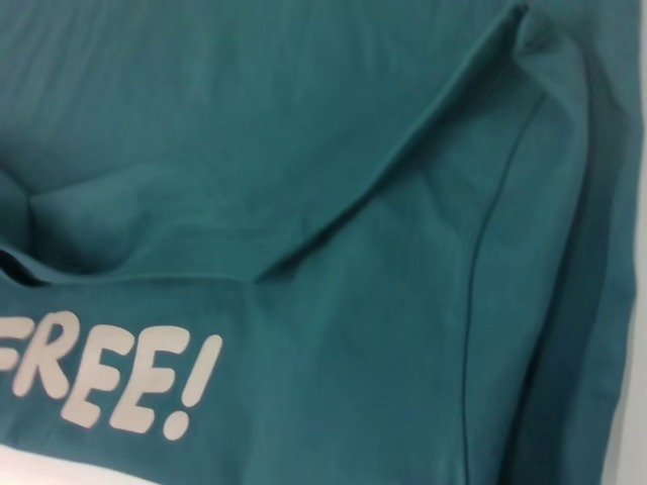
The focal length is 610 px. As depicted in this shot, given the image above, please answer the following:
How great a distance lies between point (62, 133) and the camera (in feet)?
1.35

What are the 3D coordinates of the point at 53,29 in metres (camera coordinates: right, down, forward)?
(-0.206, -0.160, 0.461)

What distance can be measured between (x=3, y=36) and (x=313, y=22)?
303mm

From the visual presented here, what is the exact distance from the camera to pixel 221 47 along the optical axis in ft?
1.19

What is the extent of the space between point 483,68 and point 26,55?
1.184ft

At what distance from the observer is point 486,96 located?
27.8 cm

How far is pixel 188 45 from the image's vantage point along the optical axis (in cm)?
37.8

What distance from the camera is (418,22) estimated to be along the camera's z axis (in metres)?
0.30

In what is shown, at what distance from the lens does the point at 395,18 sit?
0.31m

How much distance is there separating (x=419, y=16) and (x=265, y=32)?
9.3cm

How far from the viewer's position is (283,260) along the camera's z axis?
29.6 centimetres

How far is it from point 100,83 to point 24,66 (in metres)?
0.10

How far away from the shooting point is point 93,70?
1.370 ft

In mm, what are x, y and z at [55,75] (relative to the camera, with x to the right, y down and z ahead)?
(-195, -120, 439)

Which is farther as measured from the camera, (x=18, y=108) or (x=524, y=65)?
(x=18, y=108)

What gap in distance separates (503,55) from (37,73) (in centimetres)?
34.3

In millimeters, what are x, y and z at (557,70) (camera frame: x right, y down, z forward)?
(97, -74, 263)

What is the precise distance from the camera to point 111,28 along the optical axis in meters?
0.42

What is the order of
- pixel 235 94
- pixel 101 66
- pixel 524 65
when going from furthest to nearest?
1. pixel 101 66
2. pixel 235 94
3. pixel 524 65

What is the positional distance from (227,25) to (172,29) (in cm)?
4.6

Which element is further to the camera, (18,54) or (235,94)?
(18,54)

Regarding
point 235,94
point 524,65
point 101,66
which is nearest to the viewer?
point 524,65
